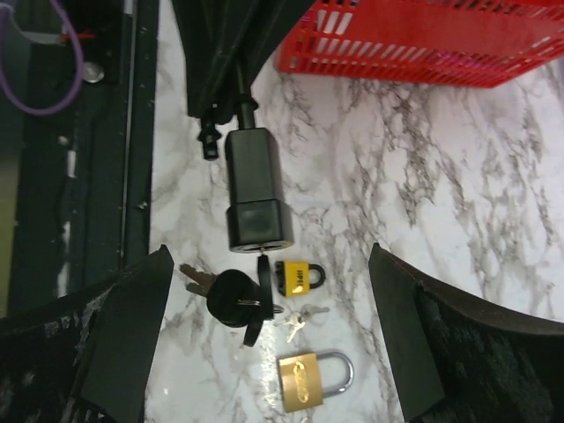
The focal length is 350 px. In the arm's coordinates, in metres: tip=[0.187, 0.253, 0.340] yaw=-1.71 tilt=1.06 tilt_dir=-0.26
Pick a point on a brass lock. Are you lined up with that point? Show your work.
Brass lock: at (300, 376)
Where the gripper would land if lowered vertically: (270, 259)
Offset right in the image: about 0.096 m
Offset up in the image: about -0.136 m
Image right, in the arm's axes = (cos(yaw), sin(yaw)) = (cos(-1.71), sin(-1.71)) = (-0.139, -0.990)
Image up, in the arm's axes = (-sin(yaw), cos(yaw)) = (0.990, -0.139)
Move = offset right * image right + offset up * image up = 0.096 * (-0.139, -0.990) + (-0.136) * (0.990, -0.139) = (-0.148, -0.076) m
Goal = tip + move = (0.187, 0.253) + (-0.148, -0.076) = (0.039, 0.177) m
Distance to move = sqrt((-0.148)^2 + (-0.076)^2) = 0.166 m
Lined up (within 0.02 m)? 0.166 >= 0.02, so no
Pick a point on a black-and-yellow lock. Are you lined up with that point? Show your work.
Black-and-yellow lock: at (293, 273)
Where the gripper would land if lowered vertically: (270, 259)
Offset right in the image: about 0.082 m
Offset up in the image: about -0.004 m
Image right, in the arm's axes = (cos(yaw), sin(yaw)) = (cos(-1.71), sin(-1.71)) = (-0.139, -0.990)
Image up, in the arm's axes = (-sin(yaw), cos(yaw)) = (0.990, -0.139)
Move = offset right * image right + offset up * image up = 0.082 * (-0.139, -0.990) + (-0.004) * (0.990, -0.139) = (-0.015, -0.081) m
Goal = tip + move = (0.187, 0.253) + (-0.015, -0.081) = (0.172, 0.172) m
Distance to move = sqrt((-0.015)^2 + (-0.081)^2) = 0.082 m
Lined up (within 0.02 m)? 0.082 >= 0.02, so no
